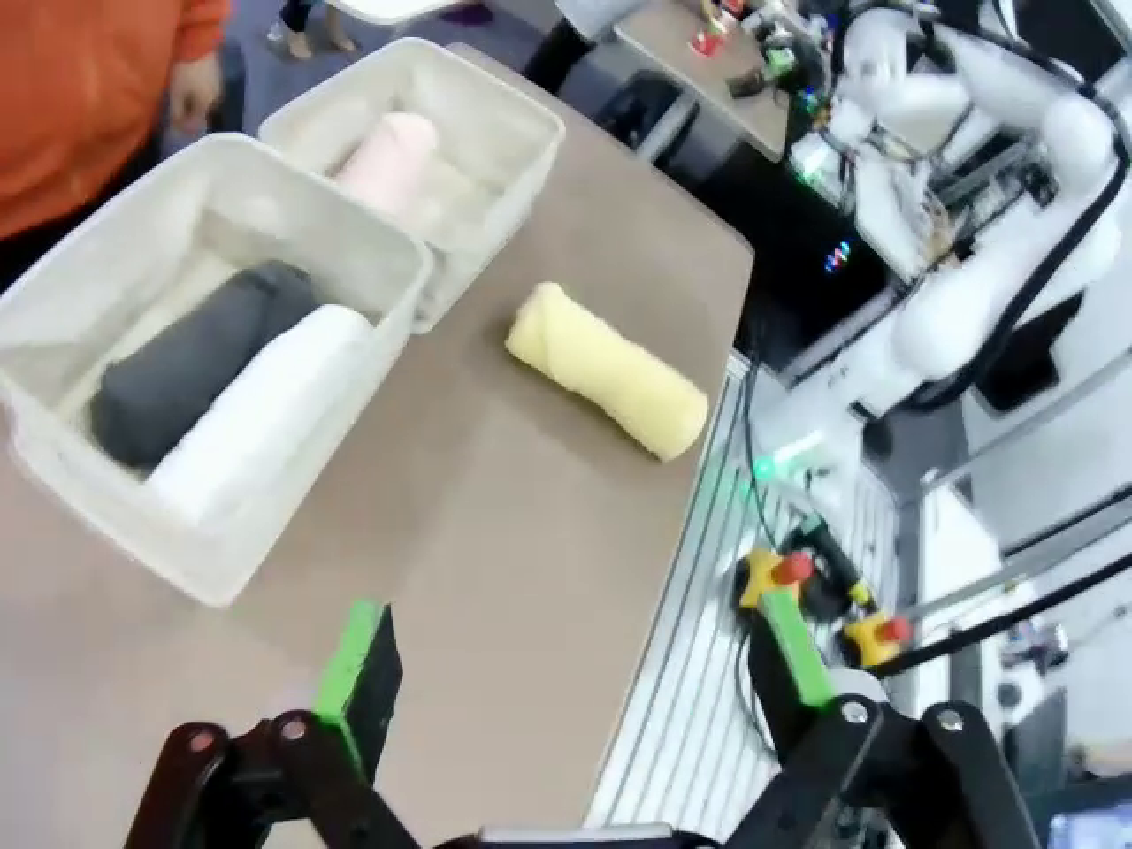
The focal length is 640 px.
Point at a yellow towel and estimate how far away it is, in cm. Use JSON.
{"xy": [556, 336], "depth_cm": 59.9}
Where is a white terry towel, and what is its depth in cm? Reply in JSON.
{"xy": [241, 443], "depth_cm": 36.9}
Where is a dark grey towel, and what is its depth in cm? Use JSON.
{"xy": [154, 393], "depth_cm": 36.7}
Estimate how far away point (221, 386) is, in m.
0.410
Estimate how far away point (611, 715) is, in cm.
49.9
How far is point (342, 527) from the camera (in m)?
0.467
